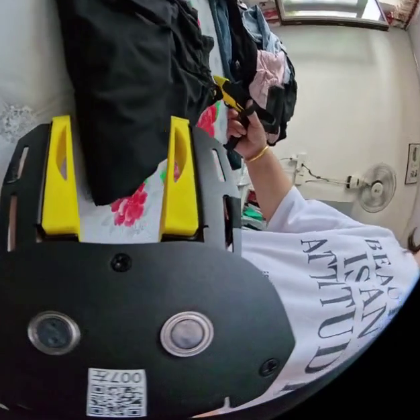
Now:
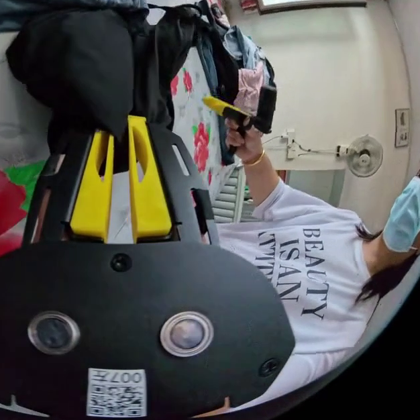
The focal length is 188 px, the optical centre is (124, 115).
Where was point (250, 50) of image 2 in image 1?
[271, 37]
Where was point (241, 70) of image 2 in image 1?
[260, 51]
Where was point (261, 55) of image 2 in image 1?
[282, 47]
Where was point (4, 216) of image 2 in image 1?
out of view
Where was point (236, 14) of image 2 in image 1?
hidden
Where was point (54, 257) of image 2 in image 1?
on the gripper
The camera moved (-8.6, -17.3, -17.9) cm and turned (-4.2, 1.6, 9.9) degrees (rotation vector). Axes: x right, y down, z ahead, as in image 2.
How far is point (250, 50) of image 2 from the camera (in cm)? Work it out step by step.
Match in image 1: (271, 37)
Lens distortion: too large to triangulate
Estimated depth: about 82.9 cm
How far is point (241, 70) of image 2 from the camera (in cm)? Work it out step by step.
Match in image 1: (260, 51)
Lens distortion: too large to triangulate
Estimated depth: about 78.4 cm
